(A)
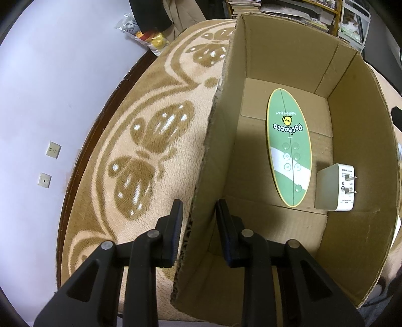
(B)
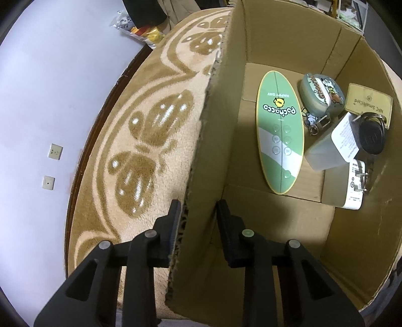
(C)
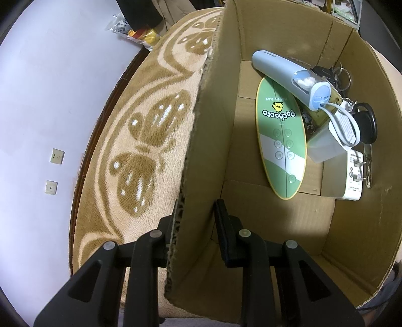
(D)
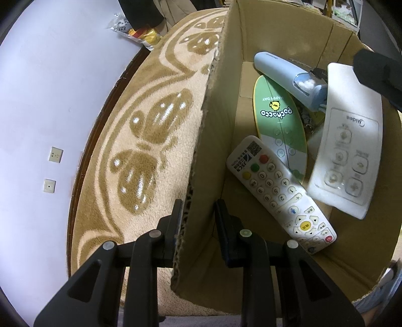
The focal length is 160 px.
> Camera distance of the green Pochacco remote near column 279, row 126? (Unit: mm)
around 150 mm
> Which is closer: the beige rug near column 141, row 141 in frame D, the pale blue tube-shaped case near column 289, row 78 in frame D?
the pale blue tube-shaped case
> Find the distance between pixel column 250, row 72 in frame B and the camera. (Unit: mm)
around 173 mm
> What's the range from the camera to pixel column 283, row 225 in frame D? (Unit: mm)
around 129 mm
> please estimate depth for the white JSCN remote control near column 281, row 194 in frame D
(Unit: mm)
around 124 mm
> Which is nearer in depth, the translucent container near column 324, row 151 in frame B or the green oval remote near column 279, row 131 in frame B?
the translucent container
